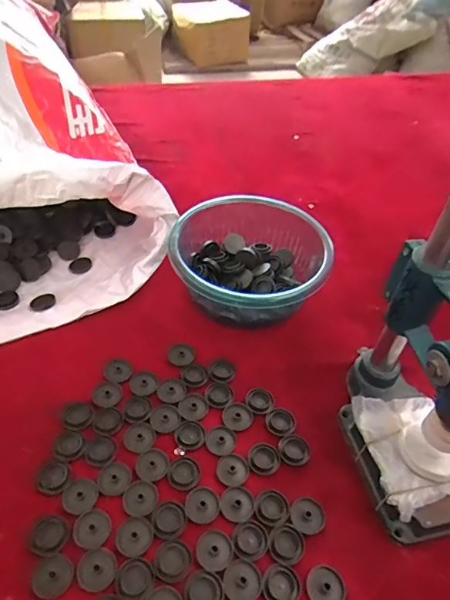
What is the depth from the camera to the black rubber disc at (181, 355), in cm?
54.4
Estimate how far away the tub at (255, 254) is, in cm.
60.1
